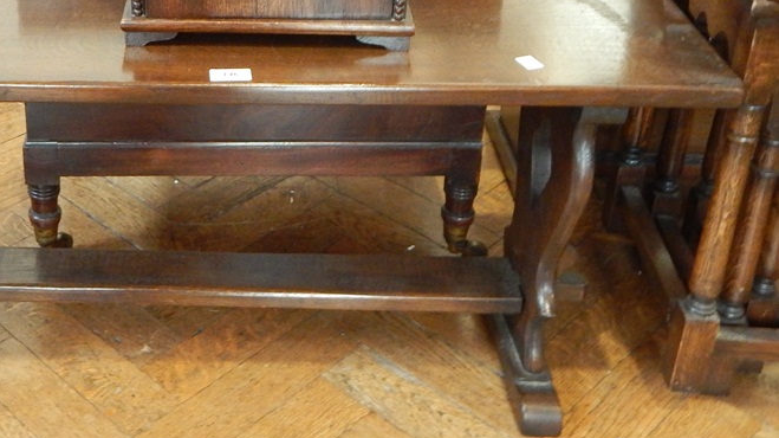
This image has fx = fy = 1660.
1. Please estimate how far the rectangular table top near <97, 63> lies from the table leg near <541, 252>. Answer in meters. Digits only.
0.578
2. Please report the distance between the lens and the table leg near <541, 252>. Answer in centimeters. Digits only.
195.0
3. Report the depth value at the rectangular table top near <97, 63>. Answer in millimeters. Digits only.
1801
